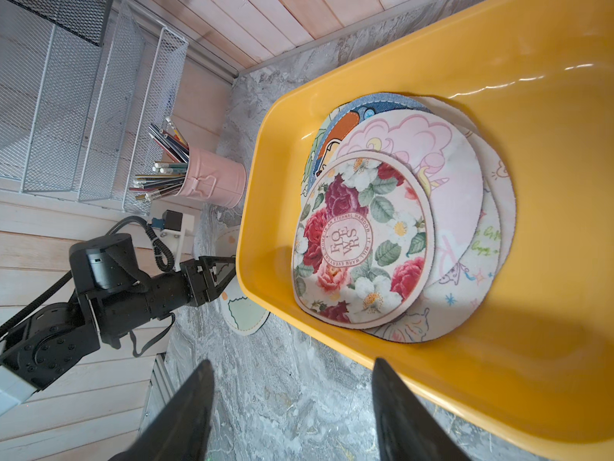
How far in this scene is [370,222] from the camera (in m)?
0.268

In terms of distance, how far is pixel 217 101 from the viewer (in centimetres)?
62.8

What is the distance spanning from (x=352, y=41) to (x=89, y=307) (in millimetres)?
468

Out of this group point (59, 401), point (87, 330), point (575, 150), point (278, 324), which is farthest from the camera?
point (59, 401)

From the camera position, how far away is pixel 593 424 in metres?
0.137

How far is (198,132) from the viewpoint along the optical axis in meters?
0.618

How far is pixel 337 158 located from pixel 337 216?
0.238ft

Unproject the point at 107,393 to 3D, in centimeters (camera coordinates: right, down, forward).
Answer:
(-49.9, 37.9, 62.4)

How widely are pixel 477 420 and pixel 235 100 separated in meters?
0.646

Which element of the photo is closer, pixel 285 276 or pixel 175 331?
pixel 285 276

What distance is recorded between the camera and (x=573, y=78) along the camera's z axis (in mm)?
195

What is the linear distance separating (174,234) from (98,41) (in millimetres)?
287

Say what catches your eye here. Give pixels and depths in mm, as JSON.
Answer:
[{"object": "storage box", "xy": [259, 179], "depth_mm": 370}, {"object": "pink pen cup", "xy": [212, 181], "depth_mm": 460}]

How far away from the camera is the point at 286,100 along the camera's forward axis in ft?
1.099

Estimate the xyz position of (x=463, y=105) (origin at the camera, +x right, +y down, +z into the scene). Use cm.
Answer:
(14.6, -10.9, 24.6)

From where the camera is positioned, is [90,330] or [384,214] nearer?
[384,214]

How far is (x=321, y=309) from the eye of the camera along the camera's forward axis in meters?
0.273

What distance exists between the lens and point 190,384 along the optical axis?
3.10 inches
